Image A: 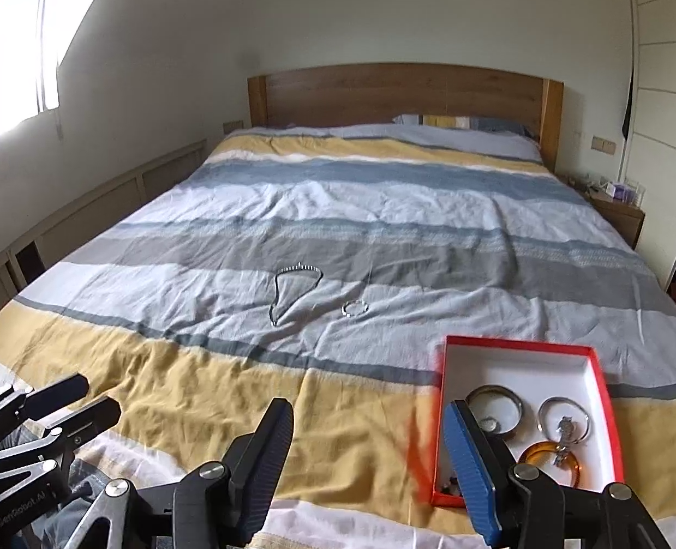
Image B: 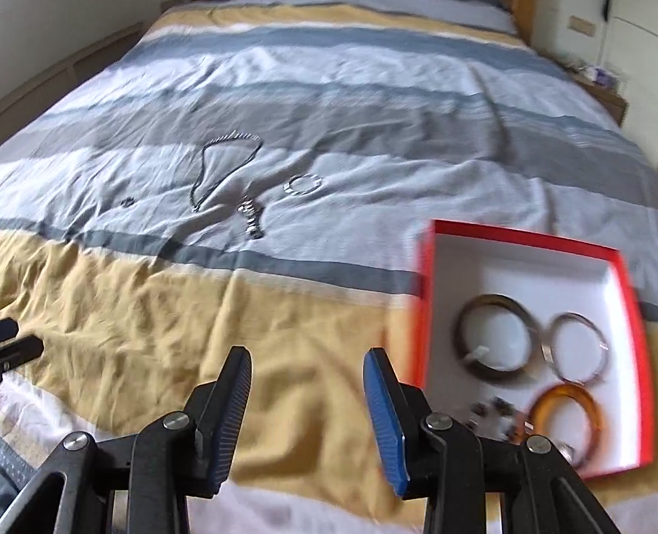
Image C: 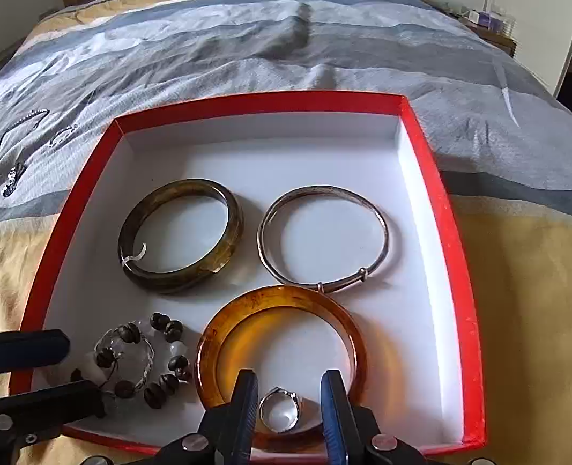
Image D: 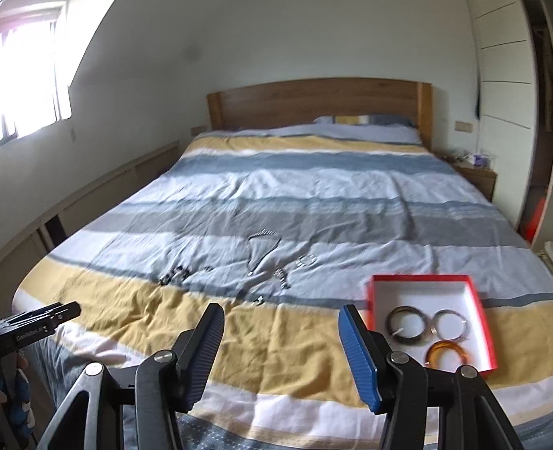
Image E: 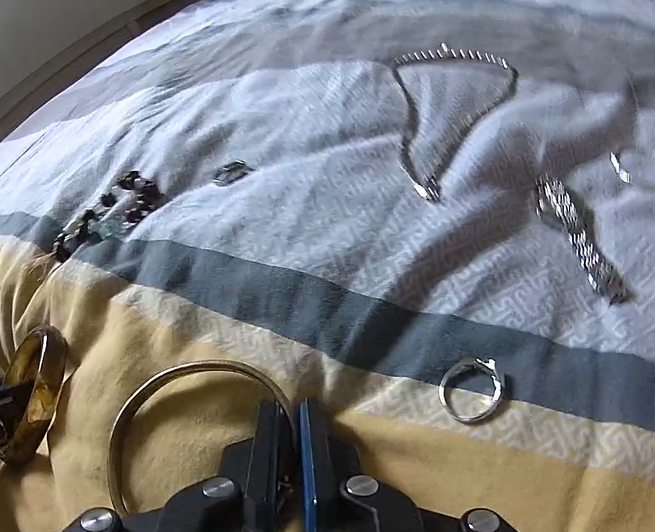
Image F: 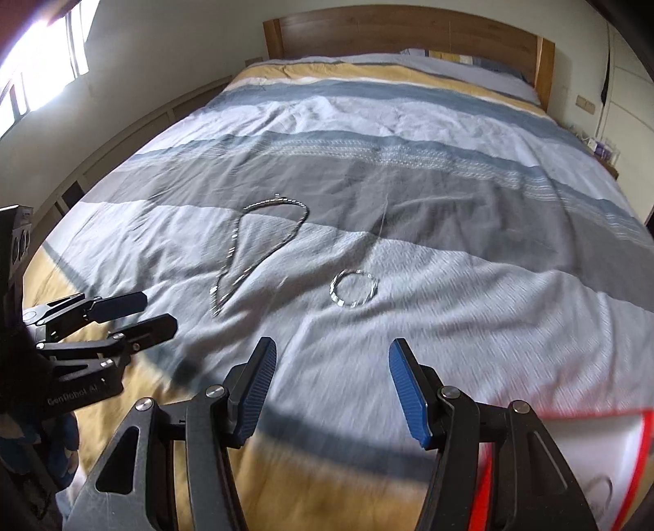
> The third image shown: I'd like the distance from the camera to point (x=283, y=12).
Roughly 56.2 cm.
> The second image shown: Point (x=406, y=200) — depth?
35.6 cm or so.
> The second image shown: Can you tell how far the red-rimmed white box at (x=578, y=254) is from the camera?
The depth is 26.8 cm.
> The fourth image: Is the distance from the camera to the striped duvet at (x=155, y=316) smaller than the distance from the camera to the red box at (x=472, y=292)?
no
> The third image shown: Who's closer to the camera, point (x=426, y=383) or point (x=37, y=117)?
Point (x=426, y=383) is closer.
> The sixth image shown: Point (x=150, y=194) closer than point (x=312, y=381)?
no
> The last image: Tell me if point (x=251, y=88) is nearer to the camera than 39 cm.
no
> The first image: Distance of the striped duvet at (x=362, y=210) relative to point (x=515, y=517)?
Approximately 83.7 cm.
